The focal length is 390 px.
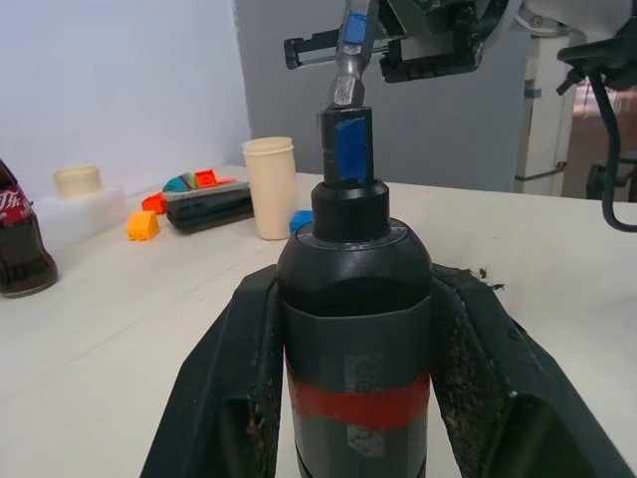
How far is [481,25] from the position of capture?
18.4 cm

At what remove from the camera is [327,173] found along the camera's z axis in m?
0.077

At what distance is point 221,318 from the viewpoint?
7.3 centimetres

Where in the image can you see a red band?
(357, 406)

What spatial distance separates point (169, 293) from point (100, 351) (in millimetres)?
88

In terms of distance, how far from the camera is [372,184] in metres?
0.078

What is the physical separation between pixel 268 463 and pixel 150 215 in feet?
1.670

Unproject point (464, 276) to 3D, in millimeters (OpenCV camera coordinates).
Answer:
(30, 7, 81)

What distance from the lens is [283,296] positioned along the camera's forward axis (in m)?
0.080

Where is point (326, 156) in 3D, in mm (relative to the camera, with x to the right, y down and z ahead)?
(2, -17, 76)

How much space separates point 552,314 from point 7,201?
19.45 inches

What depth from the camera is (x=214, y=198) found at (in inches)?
21.75

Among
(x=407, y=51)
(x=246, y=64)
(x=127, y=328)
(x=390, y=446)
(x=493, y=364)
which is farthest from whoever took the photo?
(x=246, y=64)

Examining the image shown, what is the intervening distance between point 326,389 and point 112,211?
58.1cm

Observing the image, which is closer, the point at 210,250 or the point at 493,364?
the point at 493,364

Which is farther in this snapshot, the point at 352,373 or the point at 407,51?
the point at 407,51

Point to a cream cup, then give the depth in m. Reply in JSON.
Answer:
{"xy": [271, 185], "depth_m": 0.448}

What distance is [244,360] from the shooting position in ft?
0.206

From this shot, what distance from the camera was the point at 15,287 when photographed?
396 mm
